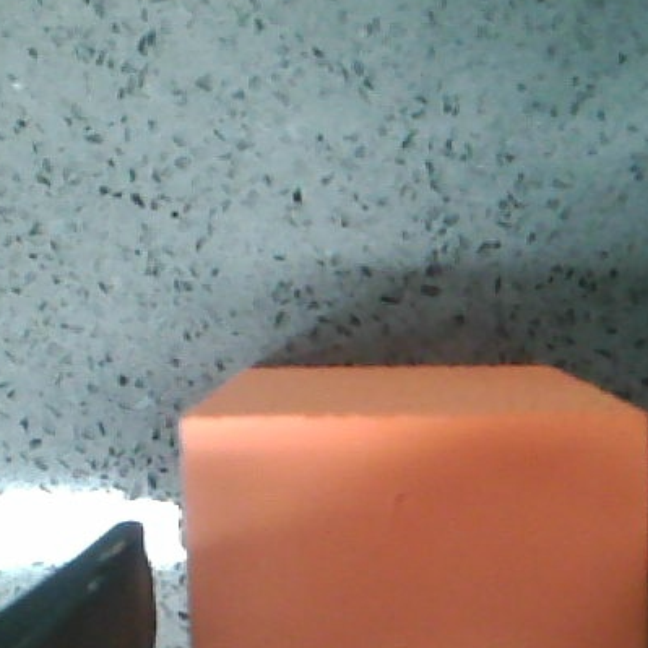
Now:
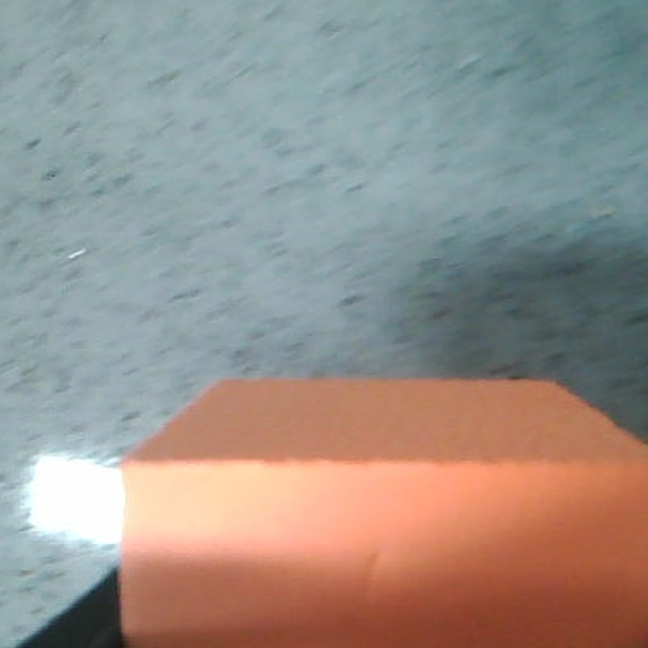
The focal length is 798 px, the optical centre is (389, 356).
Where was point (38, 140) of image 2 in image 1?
out of view
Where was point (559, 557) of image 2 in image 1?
moved
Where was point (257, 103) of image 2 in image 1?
out of view
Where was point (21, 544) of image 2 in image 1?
out of view
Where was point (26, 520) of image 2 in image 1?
out of view
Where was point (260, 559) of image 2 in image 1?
moved
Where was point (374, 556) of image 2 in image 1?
moved
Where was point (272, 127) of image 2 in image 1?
out of view
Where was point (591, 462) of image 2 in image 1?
moved
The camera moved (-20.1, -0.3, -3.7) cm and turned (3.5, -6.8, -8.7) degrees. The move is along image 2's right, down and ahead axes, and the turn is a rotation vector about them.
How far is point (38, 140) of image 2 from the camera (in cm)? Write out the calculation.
In image 1: out of view, so can't triangulate
Estimated depth ~ 21.8 cm
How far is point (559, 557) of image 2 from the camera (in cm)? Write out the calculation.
In image 1: it moved, so can't triangulate
Estimated depth ~ 8.7 cm
